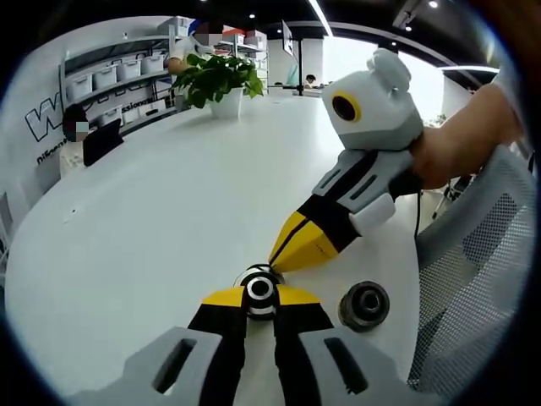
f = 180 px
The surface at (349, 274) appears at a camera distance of 15 centimeters.
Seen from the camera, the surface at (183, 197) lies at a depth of 25 centimeters.
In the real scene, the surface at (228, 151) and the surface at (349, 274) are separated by 33 centimeters, point to point.
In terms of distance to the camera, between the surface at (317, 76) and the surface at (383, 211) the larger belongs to the surface at (317, 76).
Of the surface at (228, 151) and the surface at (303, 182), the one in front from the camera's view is the surface at (303, 182).
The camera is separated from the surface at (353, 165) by 13 centimeters.
